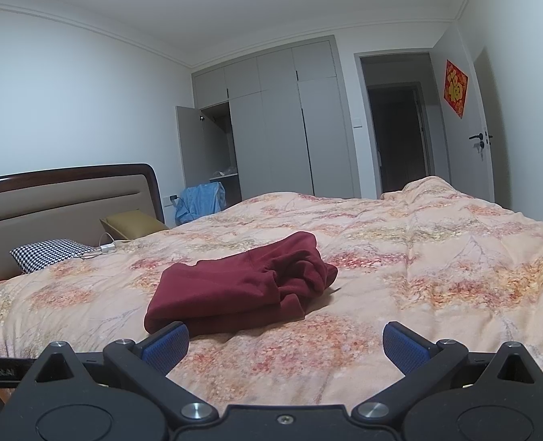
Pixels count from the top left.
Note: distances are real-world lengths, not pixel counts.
The distance of point (x=167, y=32) from point (x=205, y=77) is about 0.84 metres.
Comparing point (x=62, y=162) and point (x=411, y=145), the smaller distance from the camera belongs to point (x=62, y=162).
Point (x=239, y=154) lies at roughly 3.32 metres from the camera.
In camera coordinates, point (x=167, y=32) has a depth of 2.58 metres.
